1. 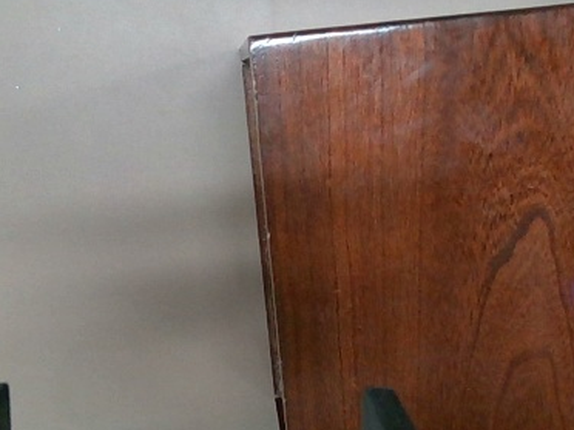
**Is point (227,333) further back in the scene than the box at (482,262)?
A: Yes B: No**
A

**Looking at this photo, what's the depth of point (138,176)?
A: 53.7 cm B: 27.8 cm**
A

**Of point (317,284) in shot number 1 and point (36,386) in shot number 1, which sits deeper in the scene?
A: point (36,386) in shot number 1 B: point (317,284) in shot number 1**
A

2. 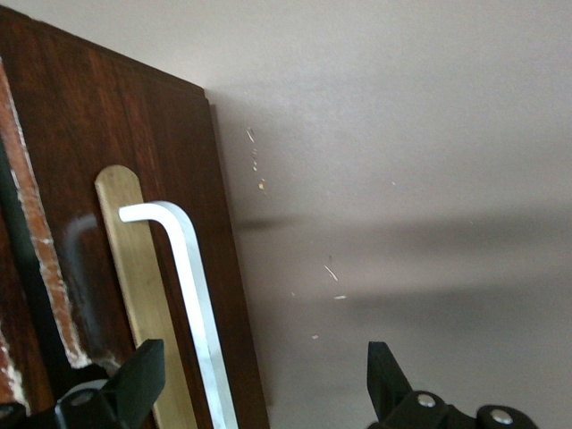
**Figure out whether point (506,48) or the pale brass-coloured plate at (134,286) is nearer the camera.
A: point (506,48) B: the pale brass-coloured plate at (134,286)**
B

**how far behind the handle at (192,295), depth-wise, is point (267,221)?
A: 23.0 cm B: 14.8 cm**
B

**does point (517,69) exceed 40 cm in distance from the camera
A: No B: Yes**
A

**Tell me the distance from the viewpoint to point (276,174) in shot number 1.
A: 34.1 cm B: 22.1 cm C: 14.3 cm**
A

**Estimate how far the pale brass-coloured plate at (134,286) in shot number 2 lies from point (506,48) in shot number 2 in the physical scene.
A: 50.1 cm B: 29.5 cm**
B

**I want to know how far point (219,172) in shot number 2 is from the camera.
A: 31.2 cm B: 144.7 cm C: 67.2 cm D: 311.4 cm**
A

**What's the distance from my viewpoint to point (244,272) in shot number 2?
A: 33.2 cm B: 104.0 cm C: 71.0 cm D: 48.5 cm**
A

